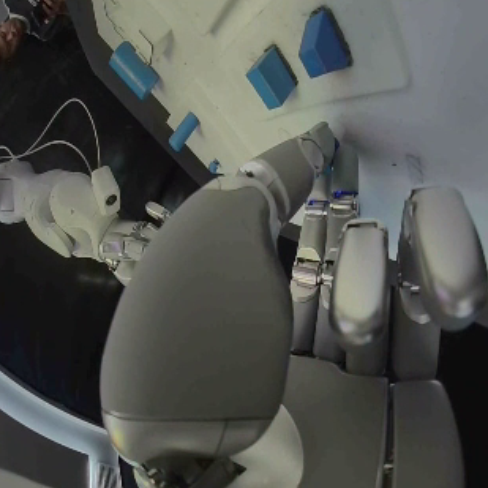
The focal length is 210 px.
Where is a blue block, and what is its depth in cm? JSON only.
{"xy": [270, 75], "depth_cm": 9.9}
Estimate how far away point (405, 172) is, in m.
0.11
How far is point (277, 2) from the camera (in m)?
0.08
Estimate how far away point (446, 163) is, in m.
0.09
